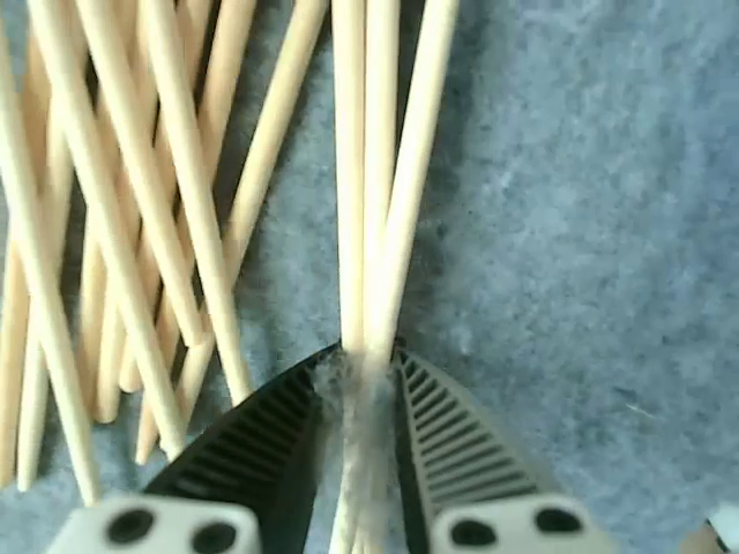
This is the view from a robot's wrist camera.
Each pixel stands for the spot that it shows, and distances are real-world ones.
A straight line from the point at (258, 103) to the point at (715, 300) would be 10.8 centimeters long.
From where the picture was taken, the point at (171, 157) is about 10.9 centimeters away.
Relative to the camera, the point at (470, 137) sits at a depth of 10.5 centimeters.
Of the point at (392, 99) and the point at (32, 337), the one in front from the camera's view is the point at (392, 99).
